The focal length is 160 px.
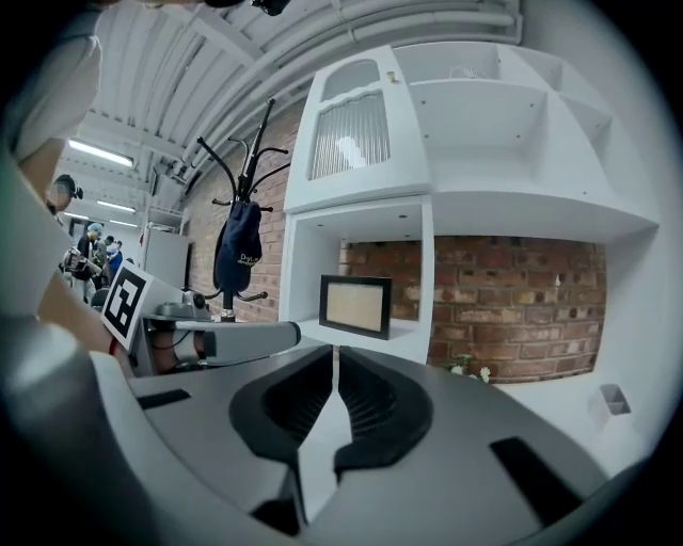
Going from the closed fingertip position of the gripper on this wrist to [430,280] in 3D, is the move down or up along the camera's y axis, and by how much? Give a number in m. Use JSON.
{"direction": "up", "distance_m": 0.035}

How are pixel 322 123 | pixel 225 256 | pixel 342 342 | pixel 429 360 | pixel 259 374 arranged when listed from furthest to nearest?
pixel 429 360 → pixel 225 256 → pixel 322 123 → pixel 342 342 → pixel 259 374

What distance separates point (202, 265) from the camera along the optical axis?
4.401ft

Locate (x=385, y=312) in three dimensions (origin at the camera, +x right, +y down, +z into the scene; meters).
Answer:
(0.081, 0.078, 0.271)

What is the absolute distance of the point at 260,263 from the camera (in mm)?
859

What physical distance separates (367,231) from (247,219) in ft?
1.15

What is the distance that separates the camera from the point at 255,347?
0.12 metres

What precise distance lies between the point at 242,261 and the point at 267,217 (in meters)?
0.55

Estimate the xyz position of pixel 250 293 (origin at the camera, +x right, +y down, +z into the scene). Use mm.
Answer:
(-529, 152, 883)

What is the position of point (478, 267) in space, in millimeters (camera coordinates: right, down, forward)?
(429, -3, 408)

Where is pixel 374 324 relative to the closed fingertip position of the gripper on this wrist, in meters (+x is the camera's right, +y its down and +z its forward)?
(0.070, 0.050, 0.175)

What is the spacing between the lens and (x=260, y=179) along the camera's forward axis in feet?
1.60

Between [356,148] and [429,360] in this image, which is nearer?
[356,148]

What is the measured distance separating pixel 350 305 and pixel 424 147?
0.31 m

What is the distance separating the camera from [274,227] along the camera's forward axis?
839mm

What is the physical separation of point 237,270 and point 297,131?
106.3cm

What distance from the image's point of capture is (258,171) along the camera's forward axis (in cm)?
101.6

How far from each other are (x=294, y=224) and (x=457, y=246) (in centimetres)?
48.4

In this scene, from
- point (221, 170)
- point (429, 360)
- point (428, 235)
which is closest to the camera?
point (428, 235)

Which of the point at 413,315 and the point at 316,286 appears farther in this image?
the point at 413,315

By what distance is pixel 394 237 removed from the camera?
42.1cm

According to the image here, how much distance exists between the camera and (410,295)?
1.633 ft

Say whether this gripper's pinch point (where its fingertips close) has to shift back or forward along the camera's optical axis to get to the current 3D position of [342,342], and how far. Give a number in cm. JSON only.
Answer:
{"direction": "forward", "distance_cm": 16.2}

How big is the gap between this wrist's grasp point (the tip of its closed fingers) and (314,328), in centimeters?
23.0

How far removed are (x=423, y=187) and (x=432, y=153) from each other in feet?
1.29

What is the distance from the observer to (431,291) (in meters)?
0.21

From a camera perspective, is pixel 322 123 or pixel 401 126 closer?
pixel 401 126
